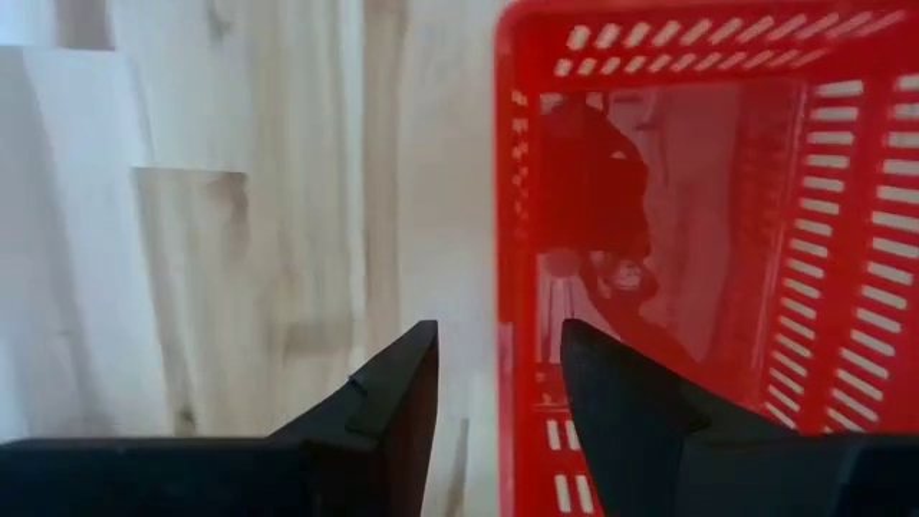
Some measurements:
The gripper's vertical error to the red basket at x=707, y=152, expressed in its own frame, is 3.6 centimetres up.
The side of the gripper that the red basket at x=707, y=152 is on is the right.
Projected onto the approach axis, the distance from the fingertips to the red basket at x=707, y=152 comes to 6.9 centimetres.
